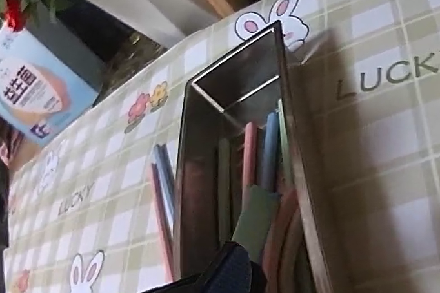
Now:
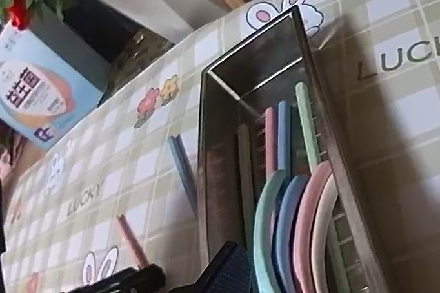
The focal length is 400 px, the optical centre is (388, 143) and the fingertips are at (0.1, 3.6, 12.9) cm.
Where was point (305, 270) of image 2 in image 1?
[273, 289]
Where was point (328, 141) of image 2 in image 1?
[297, 162]
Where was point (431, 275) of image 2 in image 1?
out of view
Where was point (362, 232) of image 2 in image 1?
[320, 259]
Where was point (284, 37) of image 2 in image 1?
[269, 51]
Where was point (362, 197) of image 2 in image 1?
[328, 221]
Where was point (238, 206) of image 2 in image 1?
[214, 221]
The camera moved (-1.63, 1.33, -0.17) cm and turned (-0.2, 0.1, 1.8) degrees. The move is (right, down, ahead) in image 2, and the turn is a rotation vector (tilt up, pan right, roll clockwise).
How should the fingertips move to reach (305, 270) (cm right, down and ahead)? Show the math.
Same point in image 1: (273, 289)
Lens distortion: too large to triangulate
Depth by eye: about 18.0 cm
Right of the camera: about -3.9 cm
Down from the camera: about 6.0 cm
Offset = (right, down, depth) - fingertips = (-3.9, 6.0, 18.0) - (0.1, 3.6, 12.9) = (-4.0, 2.4, 5.1) cm
Between the fingers? no
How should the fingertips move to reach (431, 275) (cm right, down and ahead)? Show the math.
Same point in image 1: out of view, so can't triangulate
Depth by eye: about 17.9 cm
Right of the camera: about 2.0 cm
Down from the camera: about 6.2 cm
Offset = (right, down, depth) - fingertips = (2.0, 6.2, 17.9) - (0.1, 3.6, 12.9) = (1.9, 2.6, 5.0) cm
Between the fingers? no
